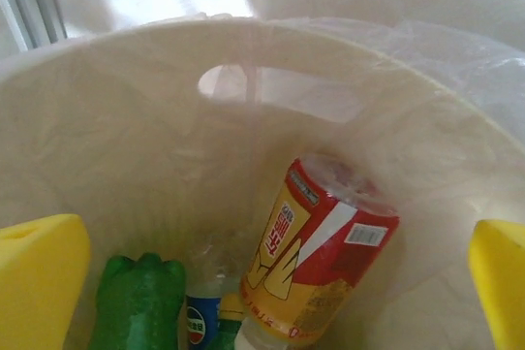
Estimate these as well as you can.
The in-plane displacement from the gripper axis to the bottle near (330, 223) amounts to 2.7 cm to the right and 7.0 cm down.
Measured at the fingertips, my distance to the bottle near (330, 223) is 10.6 cm.
